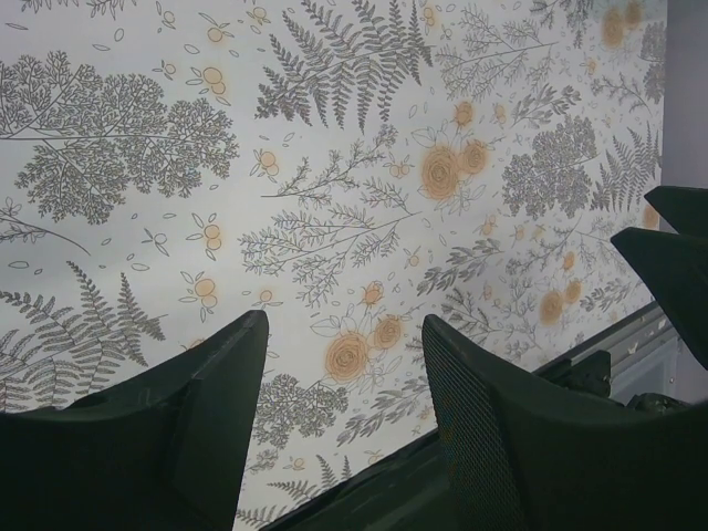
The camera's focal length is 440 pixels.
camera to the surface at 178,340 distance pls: 0.279 m
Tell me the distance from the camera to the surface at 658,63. 0.509 m
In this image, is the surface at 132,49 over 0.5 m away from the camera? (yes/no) no
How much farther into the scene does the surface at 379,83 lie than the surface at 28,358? 0.085 m
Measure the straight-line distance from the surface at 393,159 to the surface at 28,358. 0.274 m
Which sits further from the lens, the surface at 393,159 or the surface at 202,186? the surface at 393,159
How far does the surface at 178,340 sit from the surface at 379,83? 0.233 m
